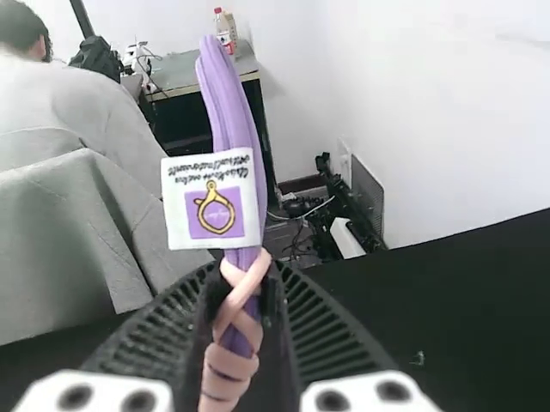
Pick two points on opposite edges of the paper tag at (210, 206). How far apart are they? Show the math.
Physical span ≈ 3.1 cm
Edges: (205, 153), (214, 247)
Apparent span = √((214 − 205)² + (247 − 153)²) = 94 px
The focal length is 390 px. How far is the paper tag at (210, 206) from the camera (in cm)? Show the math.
Distance from the camera = focal length × physical span / apparent span = 390 × 3.1 / 94 = 12.9 cm
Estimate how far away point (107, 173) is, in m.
0.588
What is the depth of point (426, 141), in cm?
84.5
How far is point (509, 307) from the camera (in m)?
0.453
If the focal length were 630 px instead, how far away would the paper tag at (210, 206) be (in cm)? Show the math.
Distance from the camera = focal length × physical span / apparent span = 630 × 3.1 / 94 = 20.8 cm
